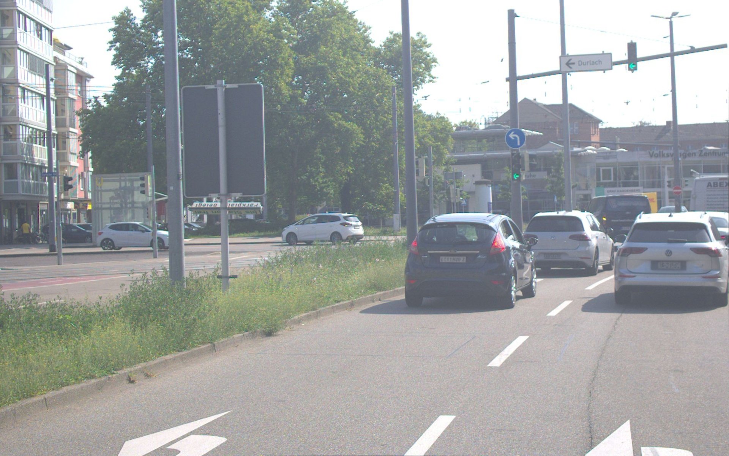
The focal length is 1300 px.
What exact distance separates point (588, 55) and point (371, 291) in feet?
61.2

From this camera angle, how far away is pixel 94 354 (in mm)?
11037

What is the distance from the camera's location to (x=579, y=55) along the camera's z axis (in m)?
37.4

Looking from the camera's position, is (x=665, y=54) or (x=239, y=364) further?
(x=665, y=54)

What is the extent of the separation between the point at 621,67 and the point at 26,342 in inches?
1114

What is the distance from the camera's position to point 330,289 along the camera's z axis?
64.5ft

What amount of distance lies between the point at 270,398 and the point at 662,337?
21.0ft

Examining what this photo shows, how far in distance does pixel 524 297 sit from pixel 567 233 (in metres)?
9.31

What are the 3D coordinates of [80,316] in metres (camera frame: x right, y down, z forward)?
(-2.81, 0.92, 12.97)

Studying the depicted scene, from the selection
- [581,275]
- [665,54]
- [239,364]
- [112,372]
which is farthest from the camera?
[665,54]

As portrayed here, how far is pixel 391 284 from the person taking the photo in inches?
875

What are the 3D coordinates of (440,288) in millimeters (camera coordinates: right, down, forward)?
(1156, 963, 19198)

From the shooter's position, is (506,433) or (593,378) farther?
(593,378)

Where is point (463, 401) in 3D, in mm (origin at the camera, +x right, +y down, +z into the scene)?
(809, 1411, 10373)

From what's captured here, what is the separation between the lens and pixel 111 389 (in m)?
10.9

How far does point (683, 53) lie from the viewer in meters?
36.9

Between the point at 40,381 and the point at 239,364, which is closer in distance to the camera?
the point at 40,381

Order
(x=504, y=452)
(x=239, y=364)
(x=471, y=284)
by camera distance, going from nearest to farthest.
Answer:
(x=504, y=452) < (x=239, y=364) < (x=471, y=284)

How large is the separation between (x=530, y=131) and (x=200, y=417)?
29.0 meters

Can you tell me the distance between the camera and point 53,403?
9.86 metres

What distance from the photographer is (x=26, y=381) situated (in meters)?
9.60

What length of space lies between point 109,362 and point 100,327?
1153 millimetres

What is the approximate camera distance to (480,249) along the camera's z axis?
19.1 metres
